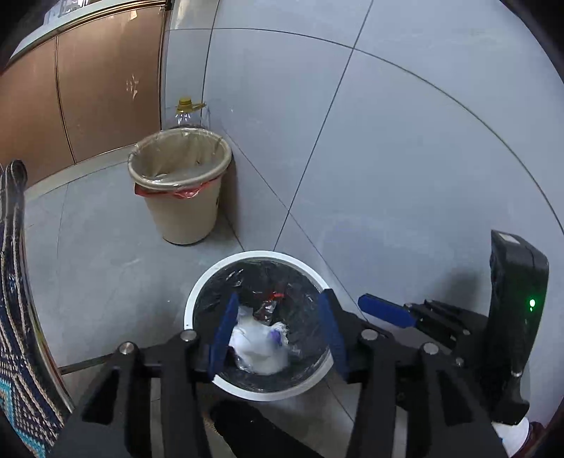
(1) From the camera, how far is the grey tile floor seen at (105,268) (metres)? Round it.
Solution: 0.51
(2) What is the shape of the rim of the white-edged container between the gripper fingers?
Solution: Round
(3) Can you estimate how far the grey tile floor seen at (105,268) is from the beige bin seen at (180,187) (metres)? Round it.
Solution: 0.40
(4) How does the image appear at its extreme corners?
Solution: Dark, with black corners
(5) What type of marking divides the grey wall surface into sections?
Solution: Thin dark lines
(6) Tell me the distance between the camera and the point at (358,344). Give it in metres. Round it.
Solution: 0.07
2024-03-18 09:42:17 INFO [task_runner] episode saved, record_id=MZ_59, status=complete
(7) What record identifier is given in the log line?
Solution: MZ_59
